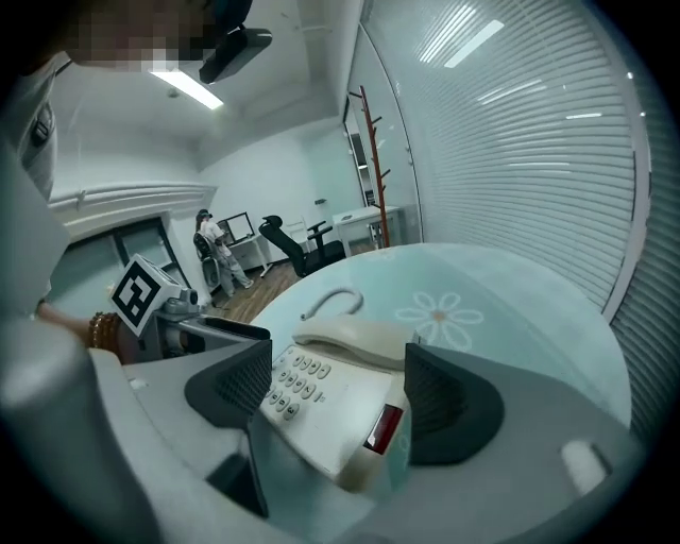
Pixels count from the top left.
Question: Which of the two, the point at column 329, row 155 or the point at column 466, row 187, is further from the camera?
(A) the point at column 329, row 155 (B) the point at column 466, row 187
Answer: (A)

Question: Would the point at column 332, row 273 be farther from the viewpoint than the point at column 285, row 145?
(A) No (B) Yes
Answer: (A)

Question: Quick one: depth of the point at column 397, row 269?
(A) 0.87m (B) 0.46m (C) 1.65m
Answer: (B)

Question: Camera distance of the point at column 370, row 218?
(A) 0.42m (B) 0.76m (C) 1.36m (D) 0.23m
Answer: (C)

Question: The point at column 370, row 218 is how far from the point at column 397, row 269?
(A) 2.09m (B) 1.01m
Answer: (B)

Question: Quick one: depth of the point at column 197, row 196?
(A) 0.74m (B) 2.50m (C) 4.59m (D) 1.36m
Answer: (B)

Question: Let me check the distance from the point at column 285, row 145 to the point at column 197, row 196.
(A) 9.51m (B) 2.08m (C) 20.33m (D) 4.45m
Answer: (B)

